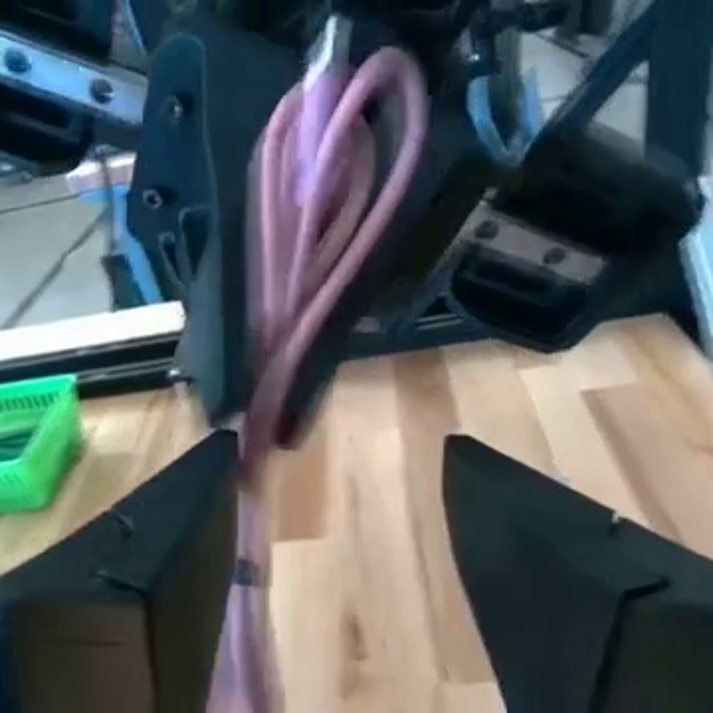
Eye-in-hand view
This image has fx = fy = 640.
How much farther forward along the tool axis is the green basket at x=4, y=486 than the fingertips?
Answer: approx. 31.8 cm
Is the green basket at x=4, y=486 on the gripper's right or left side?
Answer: left
